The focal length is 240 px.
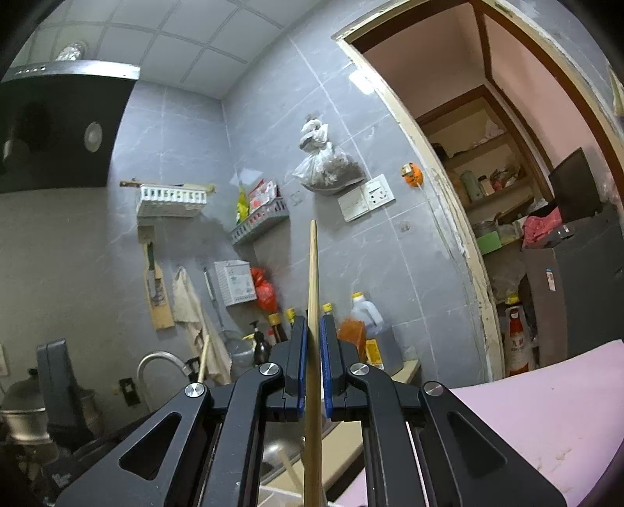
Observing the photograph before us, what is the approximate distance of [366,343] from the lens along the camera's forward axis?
1.978 feet

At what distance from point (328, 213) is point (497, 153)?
165.5 centimetres

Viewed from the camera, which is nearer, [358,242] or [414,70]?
[358,242]

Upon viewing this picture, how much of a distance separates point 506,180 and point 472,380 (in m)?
1.577

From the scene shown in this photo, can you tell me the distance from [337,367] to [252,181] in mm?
1035

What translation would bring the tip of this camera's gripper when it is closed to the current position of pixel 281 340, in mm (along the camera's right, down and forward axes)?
(-83, 199, 551)

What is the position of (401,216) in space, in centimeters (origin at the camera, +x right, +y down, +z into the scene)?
(25.6, -12.2, 62.3)

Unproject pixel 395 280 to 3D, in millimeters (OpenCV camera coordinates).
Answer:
(243, 56, 647)

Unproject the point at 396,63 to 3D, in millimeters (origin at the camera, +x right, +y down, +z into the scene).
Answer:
(660, -1502, 1276)

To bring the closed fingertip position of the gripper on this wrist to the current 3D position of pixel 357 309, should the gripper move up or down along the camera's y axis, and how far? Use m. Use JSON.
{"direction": "down", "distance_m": 0.100}

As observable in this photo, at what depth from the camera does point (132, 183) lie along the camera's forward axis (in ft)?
1.870

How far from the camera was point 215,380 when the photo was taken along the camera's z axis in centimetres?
65.0

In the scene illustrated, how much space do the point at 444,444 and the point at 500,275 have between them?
1921 millimetres

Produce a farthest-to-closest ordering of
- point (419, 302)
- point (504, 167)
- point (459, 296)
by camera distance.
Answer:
point (504, 167) > point (419, 302) > point (459, 296)

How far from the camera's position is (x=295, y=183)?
0.850 meters

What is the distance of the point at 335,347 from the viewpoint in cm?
9.1

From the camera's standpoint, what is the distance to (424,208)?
583mm

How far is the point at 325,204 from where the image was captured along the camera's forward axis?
77.4 centimetres

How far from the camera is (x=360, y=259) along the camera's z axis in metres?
0.713

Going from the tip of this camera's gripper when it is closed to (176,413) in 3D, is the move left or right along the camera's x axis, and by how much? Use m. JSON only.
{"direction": "left", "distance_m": 0.041}

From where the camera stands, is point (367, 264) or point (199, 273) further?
point (199, 273)

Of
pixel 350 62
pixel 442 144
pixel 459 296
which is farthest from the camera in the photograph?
pixel 442 144

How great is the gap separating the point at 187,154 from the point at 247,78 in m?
0.593

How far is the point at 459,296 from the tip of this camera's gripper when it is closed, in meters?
0.569

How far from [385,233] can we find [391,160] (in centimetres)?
21.8

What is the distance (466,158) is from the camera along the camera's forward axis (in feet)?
4.803
